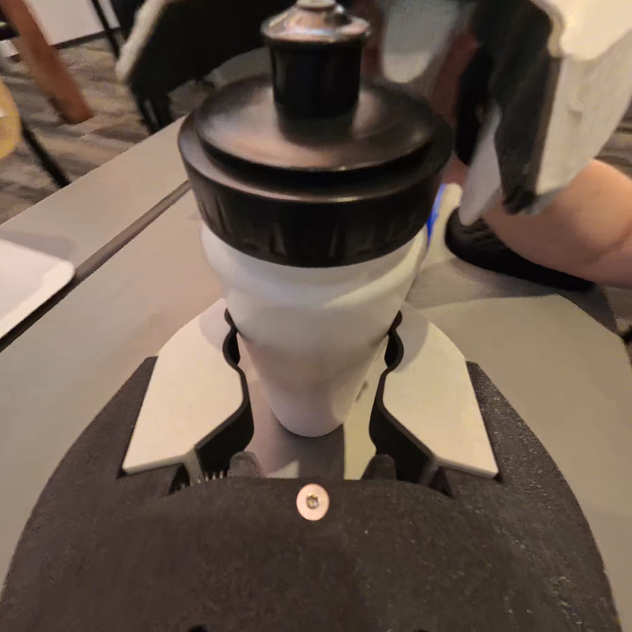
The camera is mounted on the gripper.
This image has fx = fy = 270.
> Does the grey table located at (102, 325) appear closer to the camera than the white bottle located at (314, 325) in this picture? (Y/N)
N
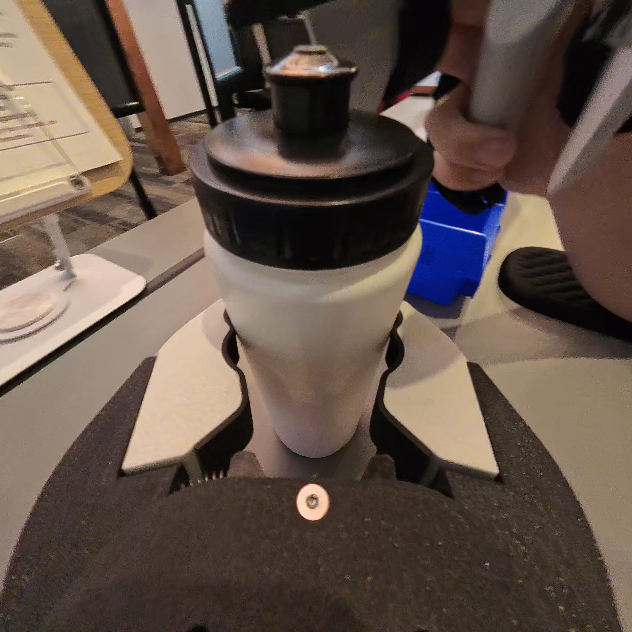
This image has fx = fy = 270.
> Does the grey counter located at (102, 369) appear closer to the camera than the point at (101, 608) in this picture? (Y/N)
N
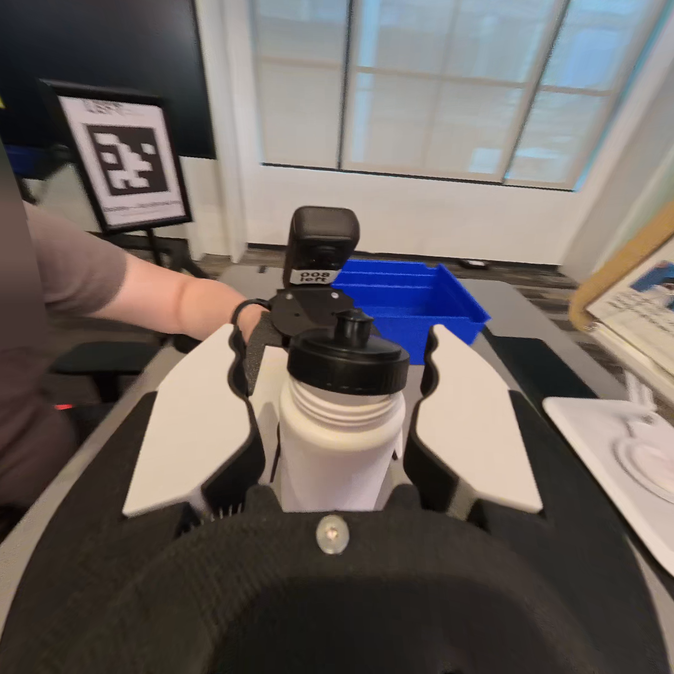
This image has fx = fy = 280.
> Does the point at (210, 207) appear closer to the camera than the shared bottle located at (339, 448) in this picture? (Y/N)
N
